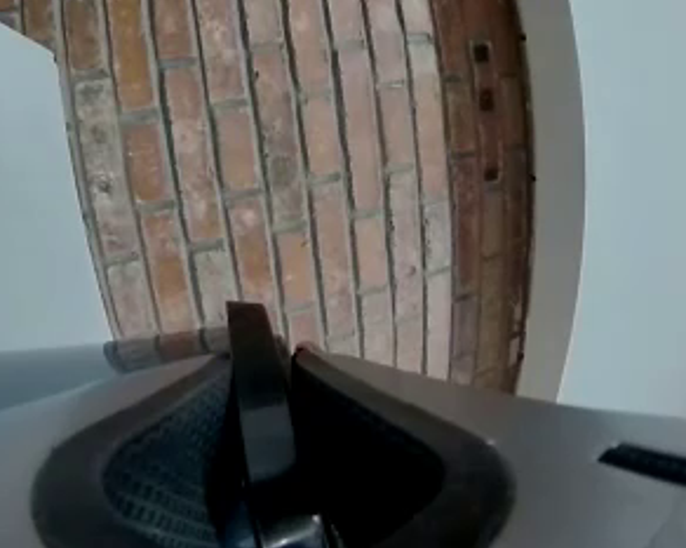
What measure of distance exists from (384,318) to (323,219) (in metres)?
0.193

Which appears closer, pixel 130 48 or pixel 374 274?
pixel 130 48

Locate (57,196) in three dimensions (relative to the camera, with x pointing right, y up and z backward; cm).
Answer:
(-30.1, 6.8, -29.7)

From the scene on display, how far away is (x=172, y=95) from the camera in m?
0.352

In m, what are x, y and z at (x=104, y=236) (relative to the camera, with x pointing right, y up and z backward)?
(-0.294, 0.034, -0.381)

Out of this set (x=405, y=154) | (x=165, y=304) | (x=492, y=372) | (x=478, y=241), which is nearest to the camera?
(x=165, y=304)

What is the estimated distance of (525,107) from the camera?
0.546 m

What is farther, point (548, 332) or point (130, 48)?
point (548, 332)

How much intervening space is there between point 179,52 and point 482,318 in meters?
0.646

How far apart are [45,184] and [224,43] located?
0.268m

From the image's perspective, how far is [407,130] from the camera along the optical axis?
1.582ft

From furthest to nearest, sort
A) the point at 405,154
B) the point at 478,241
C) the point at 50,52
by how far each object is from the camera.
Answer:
1. the point at 478,241
2. the point at 405,154
3. the point at 50,52

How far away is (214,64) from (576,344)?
678 millimetres

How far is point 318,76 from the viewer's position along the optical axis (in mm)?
410

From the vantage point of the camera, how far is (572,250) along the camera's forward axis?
51.7 centimetres

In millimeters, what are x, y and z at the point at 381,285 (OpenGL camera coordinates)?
(58, -18, -554)

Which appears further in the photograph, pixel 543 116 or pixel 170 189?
pixel 543 116

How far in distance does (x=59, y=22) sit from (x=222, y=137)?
257 mm

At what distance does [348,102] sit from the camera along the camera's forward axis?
43.7 cm

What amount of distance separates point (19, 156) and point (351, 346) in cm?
50.3

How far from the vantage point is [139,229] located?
39.6 centimetres

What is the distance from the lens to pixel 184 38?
0.331 metres

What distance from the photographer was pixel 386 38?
425 millimetres
